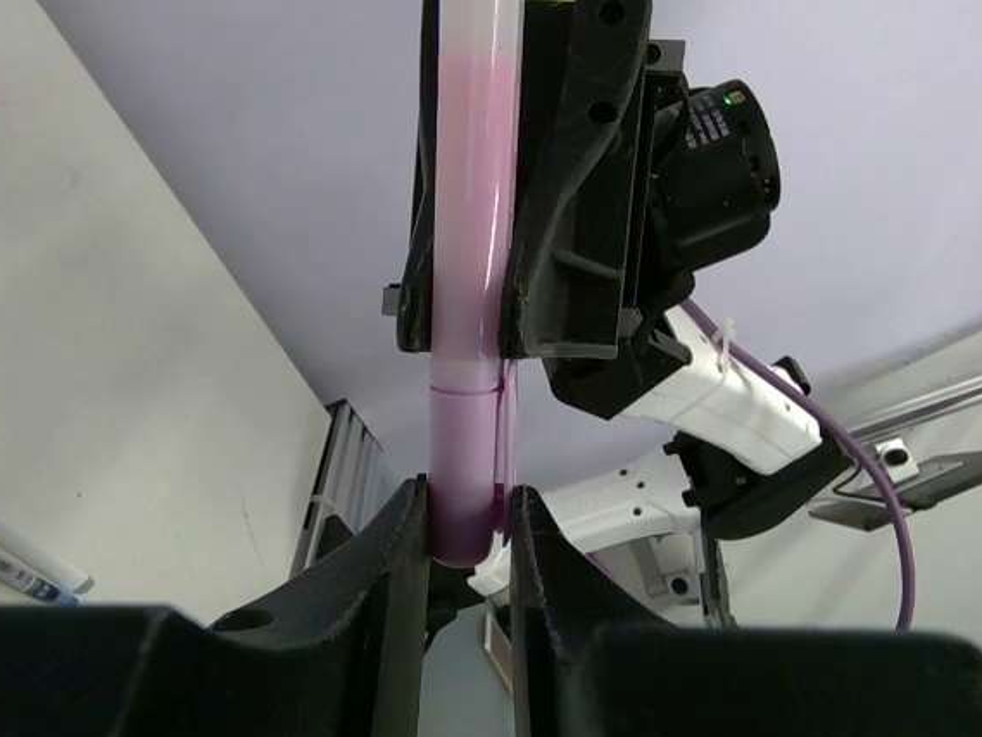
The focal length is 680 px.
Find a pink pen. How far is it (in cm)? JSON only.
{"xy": [480, 30], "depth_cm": 11.6}
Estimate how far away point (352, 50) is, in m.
0.62
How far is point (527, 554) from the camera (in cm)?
10.2
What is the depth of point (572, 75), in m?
0.17
